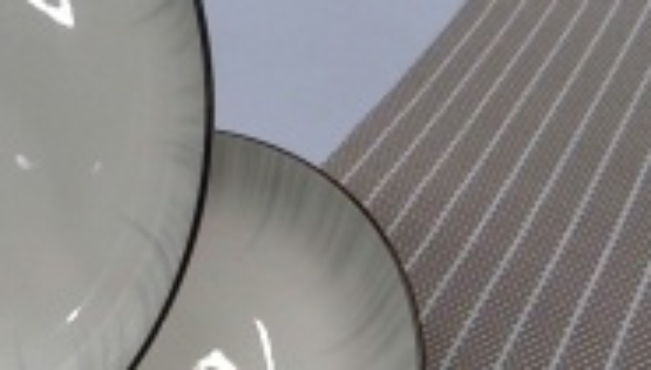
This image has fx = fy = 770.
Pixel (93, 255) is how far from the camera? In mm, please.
~181 mm
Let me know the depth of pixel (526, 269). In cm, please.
~24.5 cm
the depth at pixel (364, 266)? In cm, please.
~20.6 cm
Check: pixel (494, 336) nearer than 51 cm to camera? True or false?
true
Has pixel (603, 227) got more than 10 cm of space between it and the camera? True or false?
true
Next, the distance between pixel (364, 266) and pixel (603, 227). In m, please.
~0.093 m
